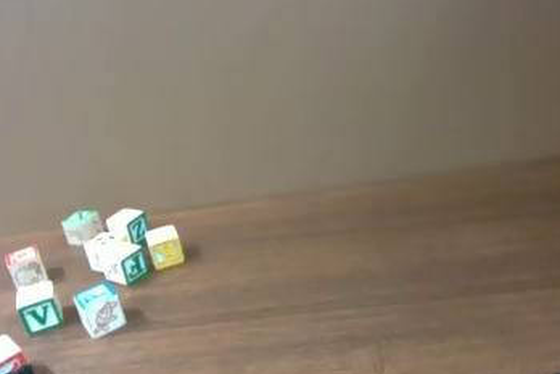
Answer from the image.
| object width the pale wooden cube at (98, 305) | 33 millimeters |
| width of the green-lettered cube at (39, 307) in scene | 30 millimeters |
